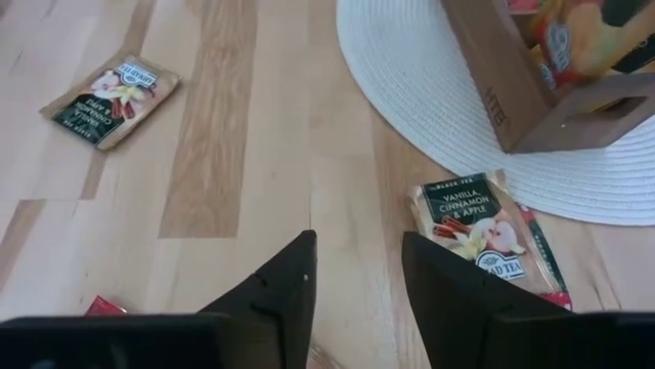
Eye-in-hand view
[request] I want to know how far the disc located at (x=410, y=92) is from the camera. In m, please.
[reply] Approximately 0.250 m.
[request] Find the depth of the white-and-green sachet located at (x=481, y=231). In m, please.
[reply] Approximately 0.190 m.
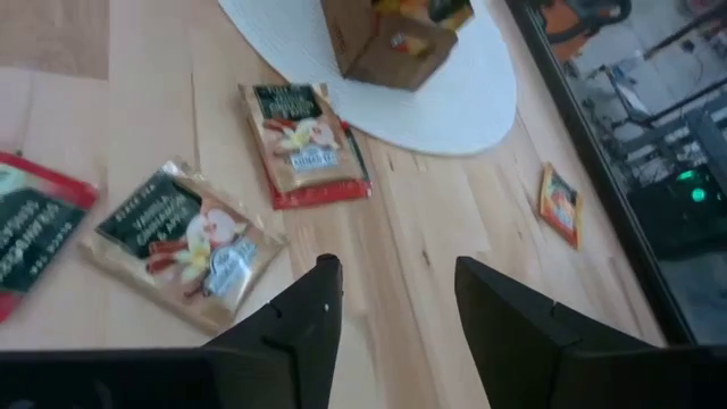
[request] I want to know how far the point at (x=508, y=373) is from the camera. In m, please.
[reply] Approximately 0.076 m.
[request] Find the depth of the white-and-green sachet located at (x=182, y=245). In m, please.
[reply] Approximately 0.183 m.
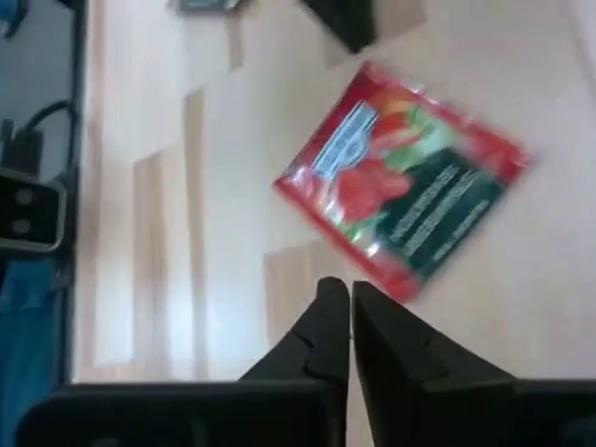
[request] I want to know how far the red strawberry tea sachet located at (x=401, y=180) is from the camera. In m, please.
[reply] Approximately 0.148 m.
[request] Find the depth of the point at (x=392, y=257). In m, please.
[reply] Approximately 0.143 m.
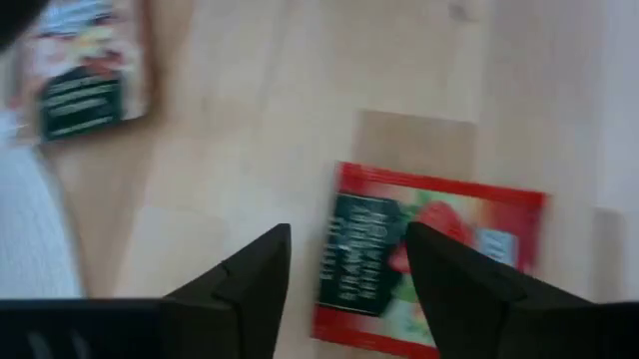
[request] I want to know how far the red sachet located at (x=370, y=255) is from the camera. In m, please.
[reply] Approximately 0.121 m.
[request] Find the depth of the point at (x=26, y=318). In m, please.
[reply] Approximately 0.034 m.
